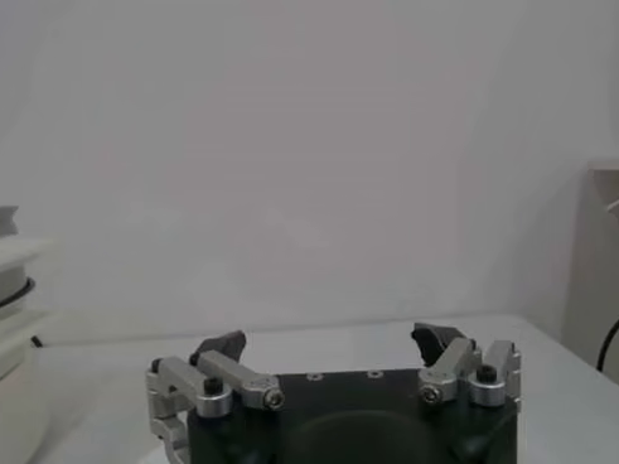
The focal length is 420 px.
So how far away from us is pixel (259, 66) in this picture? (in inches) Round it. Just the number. 22
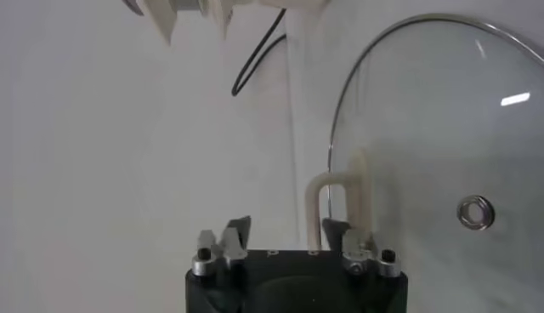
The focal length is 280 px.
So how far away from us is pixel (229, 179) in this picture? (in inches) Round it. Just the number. 22
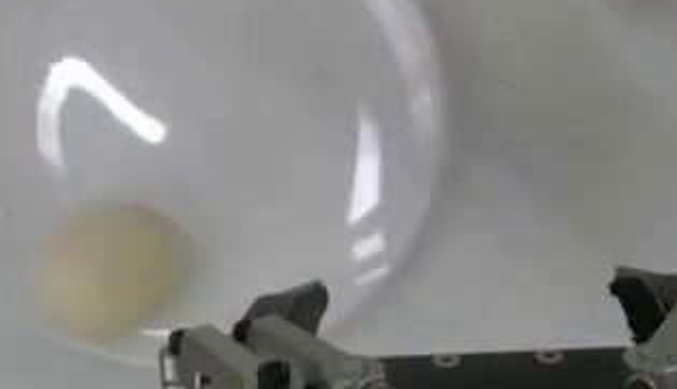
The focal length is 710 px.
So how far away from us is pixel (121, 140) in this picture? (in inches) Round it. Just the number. 19
